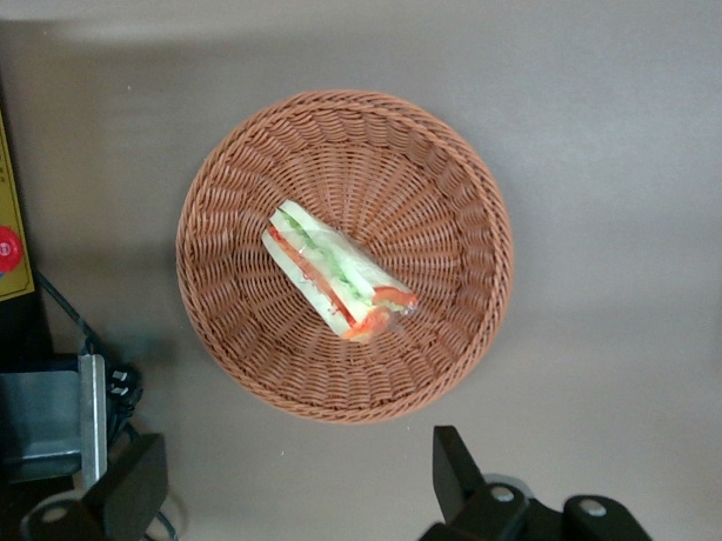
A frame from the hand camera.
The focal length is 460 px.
point <449, 502> depth (inches) ... 4.9
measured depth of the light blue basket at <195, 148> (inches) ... Not in frame
camera depth of point <489, 400> (inches) ... 18.5
the basket at <340, 373> observed depth (inches) ... 17.8
